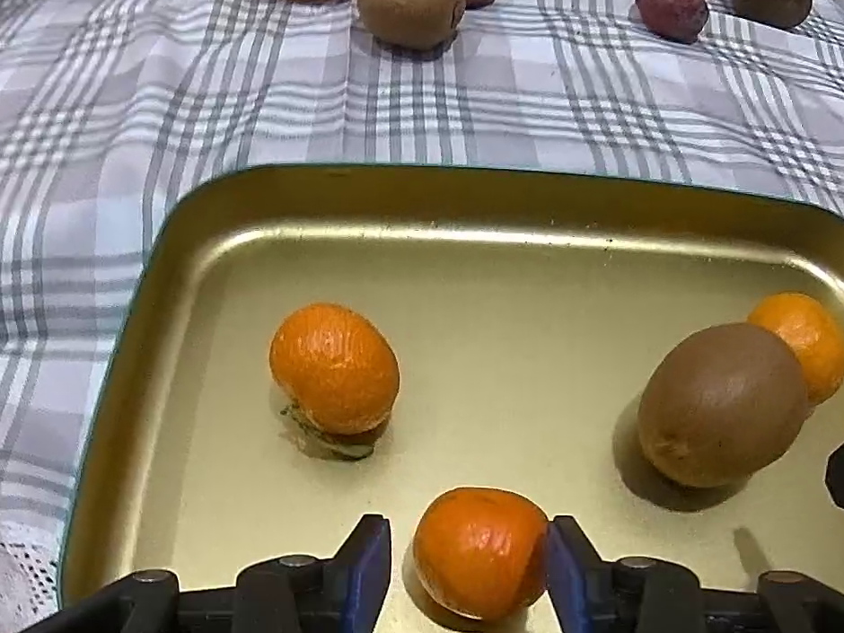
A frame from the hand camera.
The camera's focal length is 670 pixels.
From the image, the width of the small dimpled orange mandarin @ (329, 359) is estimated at 3.5cm.
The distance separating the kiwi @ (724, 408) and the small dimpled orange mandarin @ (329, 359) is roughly 11.9cm.
